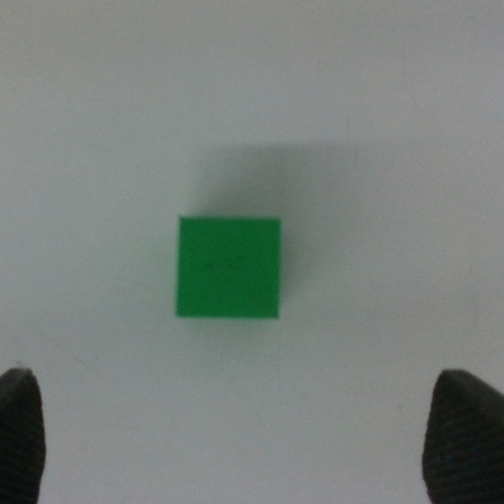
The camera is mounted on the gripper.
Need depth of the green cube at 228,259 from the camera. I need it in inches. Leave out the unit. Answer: 11.9
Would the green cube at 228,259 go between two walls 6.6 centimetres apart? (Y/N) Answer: Y
